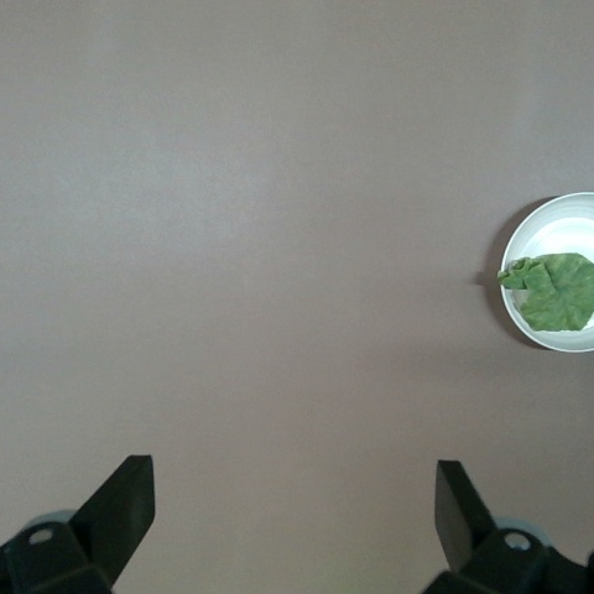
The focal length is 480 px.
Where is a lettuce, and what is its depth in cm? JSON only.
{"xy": [562, 285], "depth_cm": 59.6}
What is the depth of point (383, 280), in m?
0.617
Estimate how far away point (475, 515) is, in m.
0.116
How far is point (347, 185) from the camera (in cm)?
60.1
